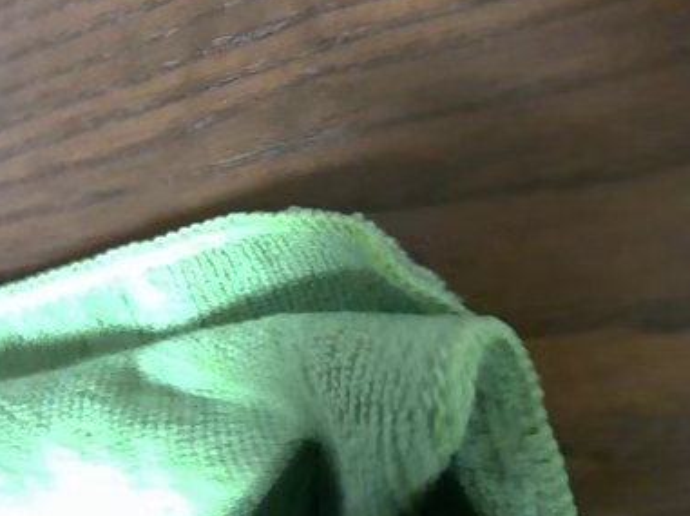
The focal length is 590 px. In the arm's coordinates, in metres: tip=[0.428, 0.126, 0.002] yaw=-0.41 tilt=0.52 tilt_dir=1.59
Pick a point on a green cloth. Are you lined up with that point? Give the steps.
Green cloth: pixel (51, 426)
Where the gripper would land: (364, 484)
Offset right in the picture ≈ -0.062 m
Offset up in the picture ≈ 0.006 m
Picture right, in the arm's axes = (cos(yaw), sin(yaw)) = (cos(-0.41), sin(-0.41)) = (0.917, -0.399)
Picture up, in the arm's axes = (-sin(yaw), cos(yaw)) = (0.399, 0.917)
Move = offset right × picture right + offset up × picture up = -0.062 × (0.917, -0.399) + 0.006 × (0.399, 0.917) = (-0.054, 0.030) m
Goal = tip + move = (0.428, 0.126) + (-0.054, 0.030) = (0.374, 0.156) m
Distance to move = √((-0.054)² + 0.030²) = 0.062 m
Lined up (within 0.02 m)? 0.062 ≥ 0.02, so no
